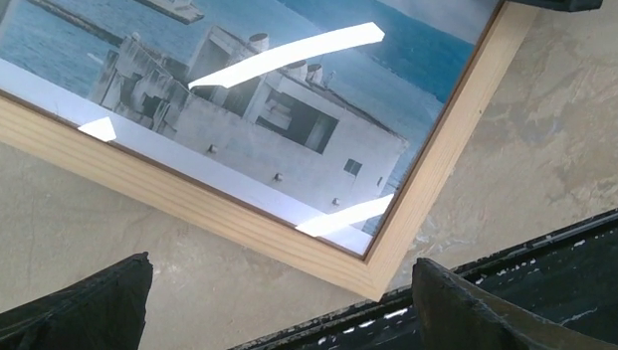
<question>Guess how far the spot at (x=570, y=306) is from the lens. Round it. Reply in plain English.</question>
<answer>The camera sees the spot at (x=570, y=306) at a depth of 34 centimeters.</answer>
<question>Let me know the depth of the spot at (x=403, y=324). Round it. Reply in plain English.</question>
<answer>The range from the camera to the spot at (x=403, y=324) is 31 centimeters.</answer>
<question>Please tell me the depth of the spot at (x=489, y=69) as seen from the camera. Round it. Reply in plain English.</question>
<answer>Along the camera's viewing axis, the spot at (x=489, y=69) is 28 centimeters out.</answer>
